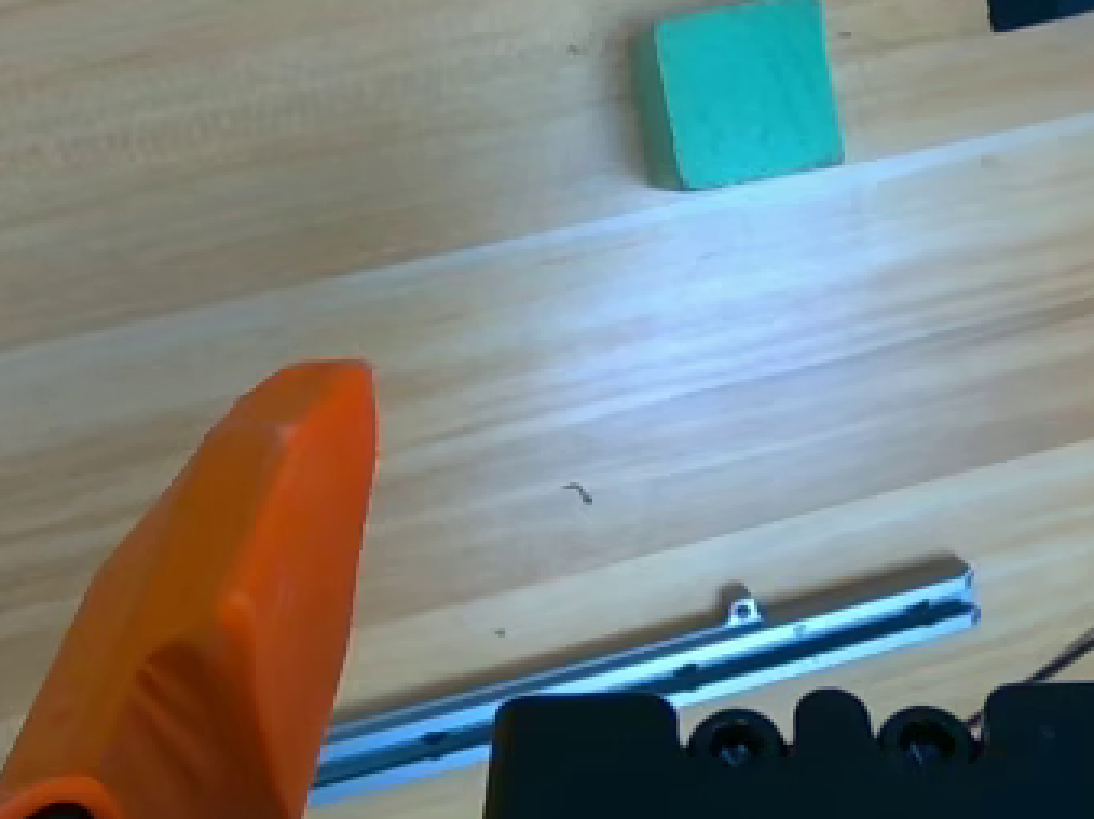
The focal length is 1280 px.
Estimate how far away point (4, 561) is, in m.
0.318
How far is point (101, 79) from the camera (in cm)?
30.9
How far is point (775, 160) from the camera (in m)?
0.298
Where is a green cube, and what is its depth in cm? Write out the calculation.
Pixel: (729, 82)
Endpoints: (721, 12), (749, 178)
Apparent size = sqrt((749 - 721)**2 + (178 - 12)**2) = 168 px
Actual size ~ 3.9 cm
Distance from the camera = focal length * actual size / apparent size = 1280 * 3.9 / 168 = 29.7 cm
